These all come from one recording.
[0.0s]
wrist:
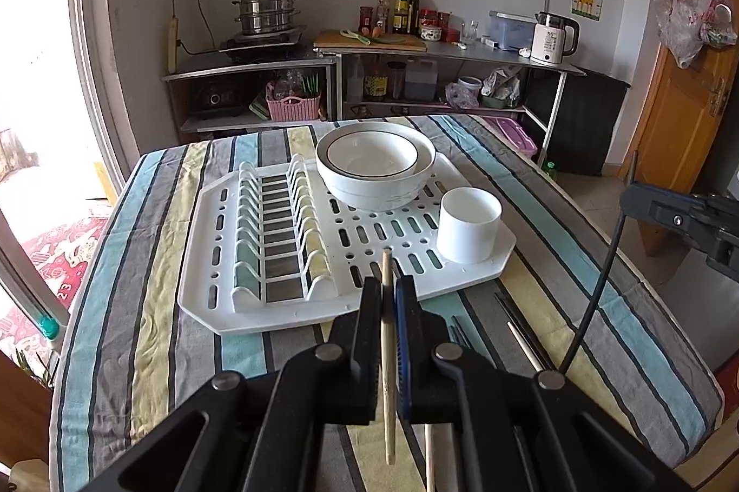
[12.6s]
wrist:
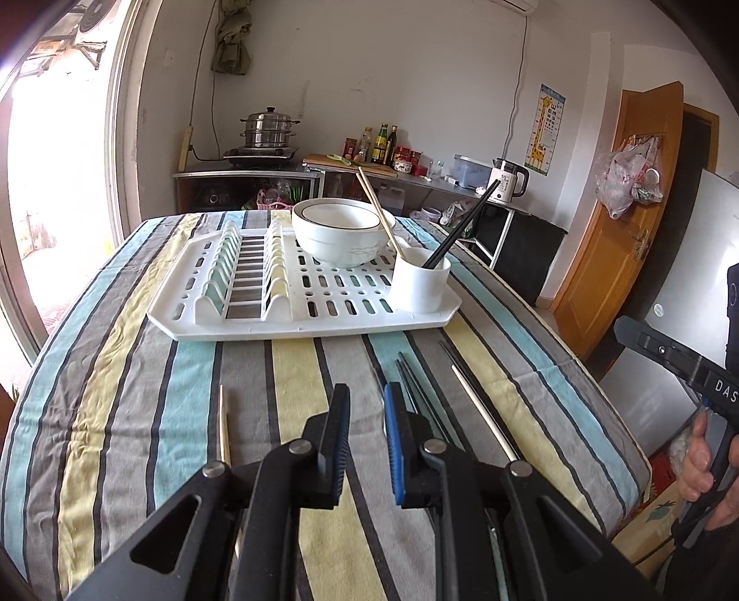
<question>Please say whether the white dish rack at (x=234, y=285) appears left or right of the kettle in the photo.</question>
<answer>left</answer>
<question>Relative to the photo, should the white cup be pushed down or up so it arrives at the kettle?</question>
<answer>up</answer>
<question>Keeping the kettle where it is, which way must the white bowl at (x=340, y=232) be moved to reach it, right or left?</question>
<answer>right</answer>
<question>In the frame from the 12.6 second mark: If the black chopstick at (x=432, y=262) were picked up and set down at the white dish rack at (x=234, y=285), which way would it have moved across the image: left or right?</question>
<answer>left</answer>
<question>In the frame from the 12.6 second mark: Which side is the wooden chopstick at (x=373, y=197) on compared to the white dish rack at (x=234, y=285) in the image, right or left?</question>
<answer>right</answer>
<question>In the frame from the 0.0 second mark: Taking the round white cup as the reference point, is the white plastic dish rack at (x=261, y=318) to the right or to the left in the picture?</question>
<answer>left</answer>
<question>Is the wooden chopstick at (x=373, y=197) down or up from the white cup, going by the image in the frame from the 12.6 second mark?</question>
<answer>up</answer>
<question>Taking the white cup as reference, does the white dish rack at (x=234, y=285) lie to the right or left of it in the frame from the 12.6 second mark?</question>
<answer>left</answer>
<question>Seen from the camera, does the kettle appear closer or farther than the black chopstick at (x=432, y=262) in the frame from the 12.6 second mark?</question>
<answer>farther</answer>
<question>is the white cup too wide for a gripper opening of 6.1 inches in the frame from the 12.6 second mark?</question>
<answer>no</answer>
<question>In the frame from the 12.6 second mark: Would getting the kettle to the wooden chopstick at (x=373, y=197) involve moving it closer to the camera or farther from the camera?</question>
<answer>closer</answer>
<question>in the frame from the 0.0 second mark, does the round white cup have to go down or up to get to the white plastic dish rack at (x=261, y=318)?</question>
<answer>down</answer>
